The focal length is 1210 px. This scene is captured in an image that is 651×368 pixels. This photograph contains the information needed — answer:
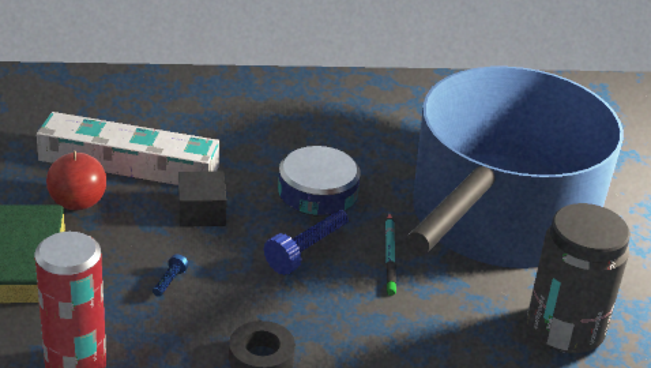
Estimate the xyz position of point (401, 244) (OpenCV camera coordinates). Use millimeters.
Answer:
(76, 61, 1224)

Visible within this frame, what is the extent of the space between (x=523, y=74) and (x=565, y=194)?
19.1 cm

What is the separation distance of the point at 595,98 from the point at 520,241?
0.186m

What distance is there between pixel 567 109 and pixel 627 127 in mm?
165

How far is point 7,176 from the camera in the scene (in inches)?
49.94

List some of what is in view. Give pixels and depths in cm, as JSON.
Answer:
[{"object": "block", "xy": [202, 199], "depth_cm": 120.5}, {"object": "box", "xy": [127, 147], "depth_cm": 126.3}, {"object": "can", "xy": [71, 307], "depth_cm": 97.9}]

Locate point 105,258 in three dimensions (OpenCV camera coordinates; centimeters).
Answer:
(-21.4, 7.2, 117.4)

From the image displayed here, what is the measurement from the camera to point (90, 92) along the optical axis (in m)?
1.411

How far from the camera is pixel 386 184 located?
130.5 centimetres

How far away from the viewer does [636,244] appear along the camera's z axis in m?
1.252

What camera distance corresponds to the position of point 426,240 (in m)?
1.006

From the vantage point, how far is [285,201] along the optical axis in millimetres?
1257

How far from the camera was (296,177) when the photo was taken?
124.4 centimetres

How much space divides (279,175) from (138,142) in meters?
0.155

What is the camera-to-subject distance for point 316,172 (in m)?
1.254
